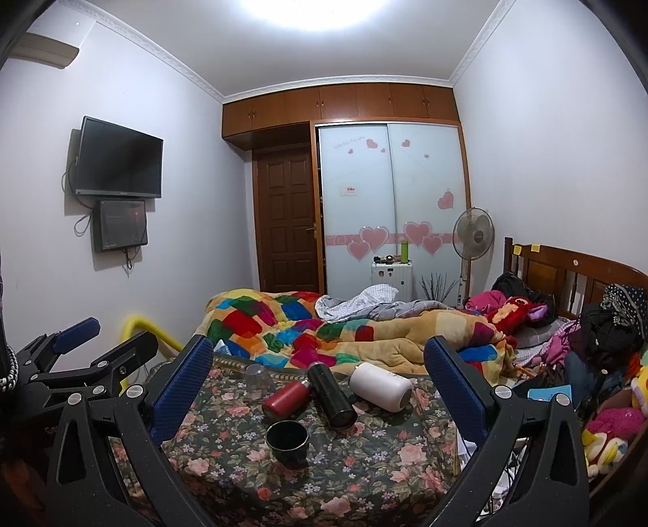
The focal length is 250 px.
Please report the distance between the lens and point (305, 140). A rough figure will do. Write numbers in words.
Two hundred seventy-four centimetres
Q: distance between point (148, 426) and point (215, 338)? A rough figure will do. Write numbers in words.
One hundred two centimetres
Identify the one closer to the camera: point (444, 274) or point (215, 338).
Point (215, 338)
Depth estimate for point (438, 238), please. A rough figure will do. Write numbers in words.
Two hundred twenty-two centimetres
